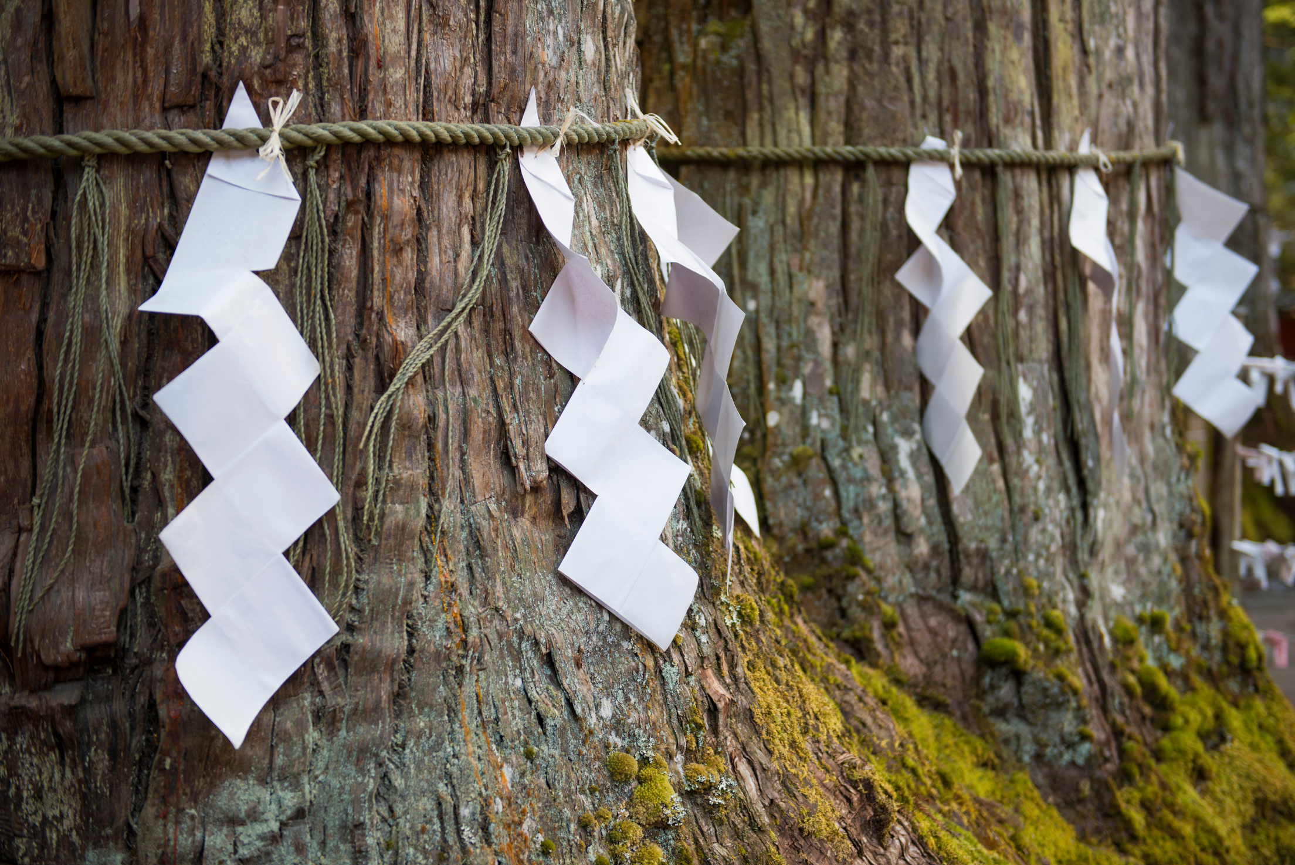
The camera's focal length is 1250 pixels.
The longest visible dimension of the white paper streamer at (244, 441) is 15.7 inches.
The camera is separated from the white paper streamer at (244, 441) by 29.9 inches.
